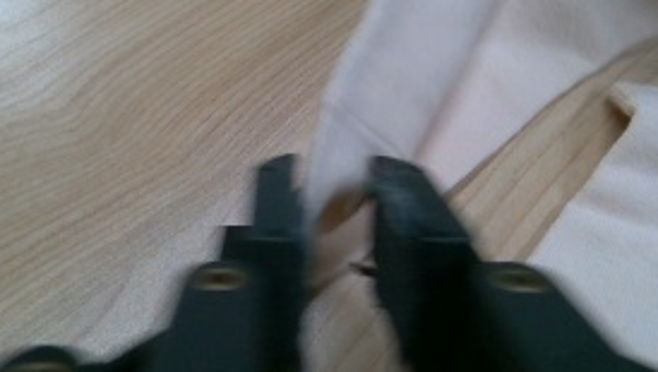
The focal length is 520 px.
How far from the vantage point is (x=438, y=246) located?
0.253 feet

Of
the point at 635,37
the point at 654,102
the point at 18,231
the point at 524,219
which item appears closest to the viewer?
the point at 18,231

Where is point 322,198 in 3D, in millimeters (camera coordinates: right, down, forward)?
(-1, 2, 108)

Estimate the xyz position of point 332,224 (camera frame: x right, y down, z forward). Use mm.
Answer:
(0, 8, 107)

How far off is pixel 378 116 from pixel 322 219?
0.036m

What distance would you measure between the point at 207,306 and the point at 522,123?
0.120 m

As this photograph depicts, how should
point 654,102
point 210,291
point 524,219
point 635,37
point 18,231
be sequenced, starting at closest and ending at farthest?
point 210,291 < point 18,231 < point 524,219 < point 654,102 < point 635,37

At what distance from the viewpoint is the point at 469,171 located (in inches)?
5.62

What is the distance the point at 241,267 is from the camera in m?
0.074

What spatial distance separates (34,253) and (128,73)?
0.182 feet

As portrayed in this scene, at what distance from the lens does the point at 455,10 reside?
152 millimetres

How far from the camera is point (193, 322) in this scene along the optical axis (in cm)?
6.2

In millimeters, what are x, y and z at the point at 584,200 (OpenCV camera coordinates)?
(66, 4, 142)

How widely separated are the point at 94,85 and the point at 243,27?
0.155 ft

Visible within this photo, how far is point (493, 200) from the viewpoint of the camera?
0.461 ft

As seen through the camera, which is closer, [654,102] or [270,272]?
[270,272]

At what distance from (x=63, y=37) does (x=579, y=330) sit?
142mm

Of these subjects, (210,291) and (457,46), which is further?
(457,46)

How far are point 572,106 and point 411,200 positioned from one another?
3.98 inches

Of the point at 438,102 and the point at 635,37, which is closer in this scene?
the point at 438,102

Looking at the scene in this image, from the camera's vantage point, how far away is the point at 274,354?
80mm

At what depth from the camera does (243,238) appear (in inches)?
3.09

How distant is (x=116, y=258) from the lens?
112 mm
